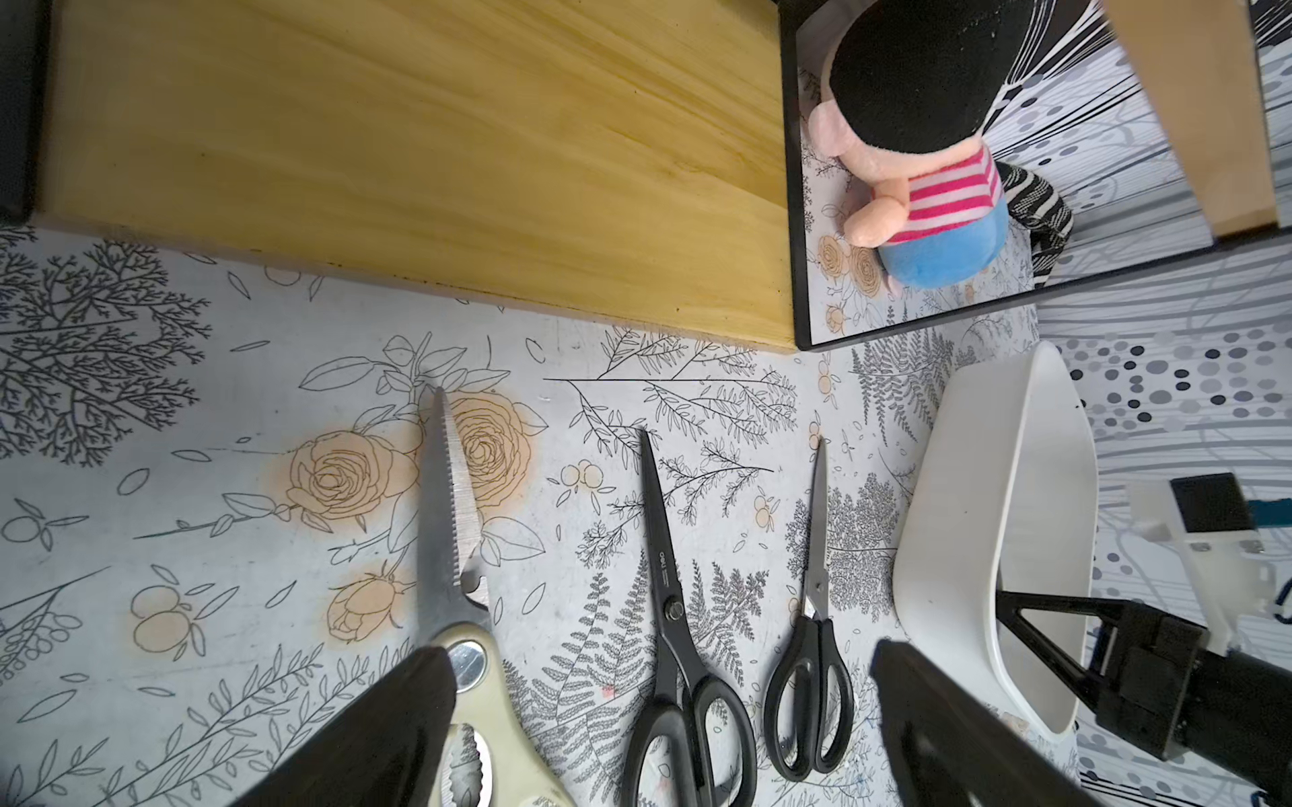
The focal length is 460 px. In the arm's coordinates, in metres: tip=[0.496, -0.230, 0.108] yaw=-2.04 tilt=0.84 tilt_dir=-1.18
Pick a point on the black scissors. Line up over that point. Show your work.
Black scissors: at (675, 713)
Where the gripper would land: (507, 579)
Error right in the image ~ 0.071 m
Error up in the image ~ -0.060 m
Image right, in the arm's axes = (cos(yaw), sin(yaw)) = (cos(-2.04), sin(-2.04)) = (-0.452, -0.892)
Image up, in the arm's axes = (-sin(yaw), cos(yaw)) = (0.892, -0.452)
Move = error right * image right + error up * image up = 0.071 * (-0.452, -0.892) + (-0.060) * (0.892, -0.452) = (-0.086, -0.036) m
Target = tip + move = (0.496, -0.230) + (-0.086, -0.036) = (0.410, -0.266) m
Length of the move = sqrt((-0.086)**2 + (-0.036)**2) = 0.093 m
Already lined up (within 0.02 m)? 0.093 >= 0.02, so no
